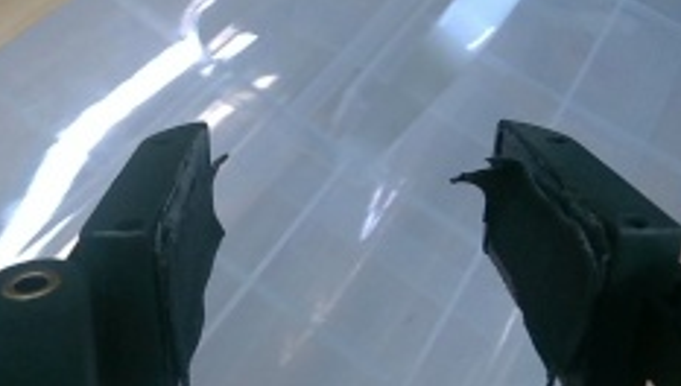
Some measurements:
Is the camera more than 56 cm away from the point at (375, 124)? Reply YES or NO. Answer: NO
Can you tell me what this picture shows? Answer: It shows two dark gripper jaws, held apart, over a shiny, translucent surface marked with a grid of lines.
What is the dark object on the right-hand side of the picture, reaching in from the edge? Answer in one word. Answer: Gripper
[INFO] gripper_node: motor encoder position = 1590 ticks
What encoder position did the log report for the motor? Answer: 1590 ticks
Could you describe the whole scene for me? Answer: Two black jaws with ragged, torn-looking inner faces come in from the left and right sides. Between and beyond them is a glossy, greyish, see-through surface with pale lines crossing it in a grid. Bright light reflects off it, most strongly at the upper left.
